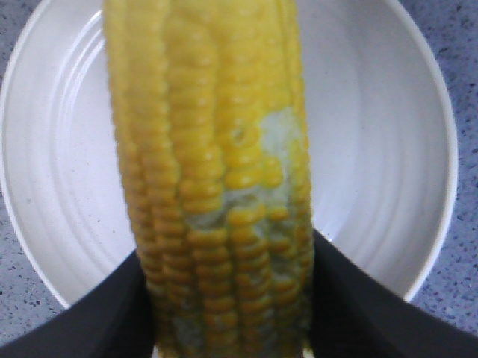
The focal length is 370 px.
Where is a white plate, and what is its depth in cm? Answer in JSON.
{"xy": [384, 137], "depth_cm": 15.2}
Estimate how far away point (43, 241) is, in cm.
19.0
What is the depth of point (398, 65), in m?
0.141
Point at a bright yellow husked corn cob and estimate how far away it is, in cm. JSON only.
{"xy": [206, 85], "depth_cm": 7.3}
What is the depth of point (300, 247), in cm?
8.8
